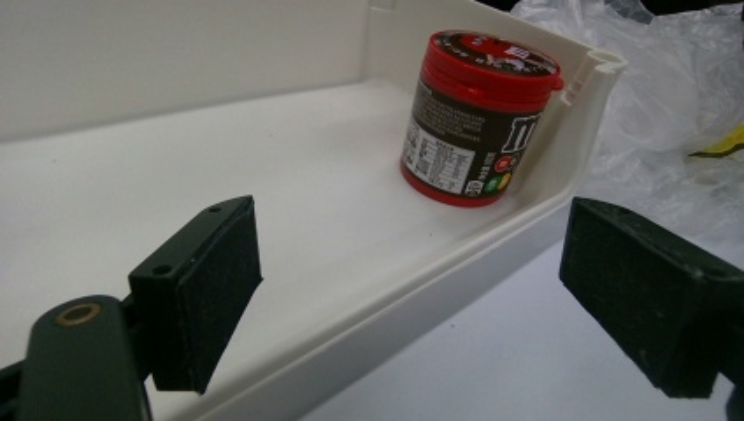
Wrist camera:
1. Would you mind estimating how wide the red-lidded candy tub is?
Approx. 6.0 cm.
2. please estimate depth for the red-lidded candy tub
Approx. 17.7 cm.
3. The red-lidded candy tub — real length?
Approx. 8.6 cm.
